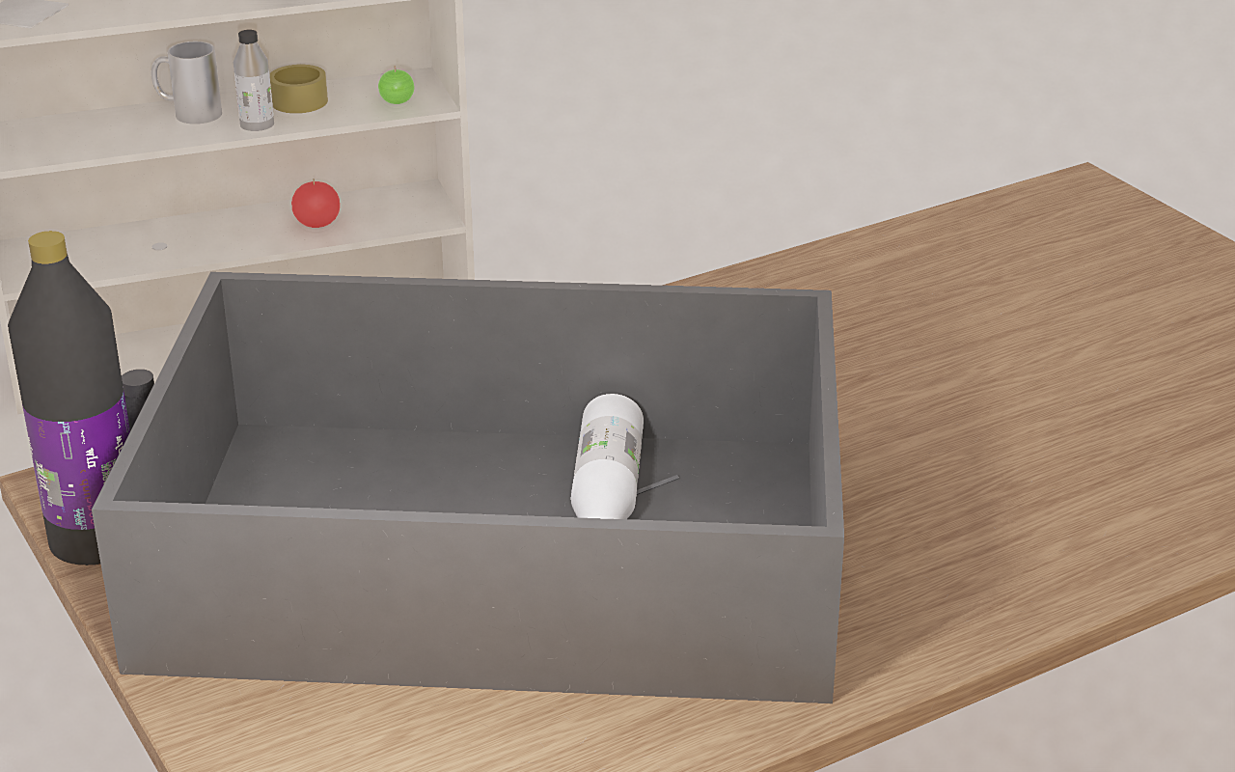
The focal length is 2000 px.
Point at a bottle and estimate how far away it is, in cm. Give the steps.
Position in the image: (608, 458)
Opposite edges: (577, 453), (639, 460)
Apparent span = √((639 − 577)² + (460 − 453)²) = 62 px
True span ≈ 5.8 cm
Distance = focal length × true span ÷ apparent span = 2000 × 5.8 ÷ 62 = 187.1 cm
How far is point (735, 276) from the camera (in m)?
2.284
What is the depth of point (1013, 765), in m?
2.616
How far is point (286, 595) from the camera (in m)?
1.633
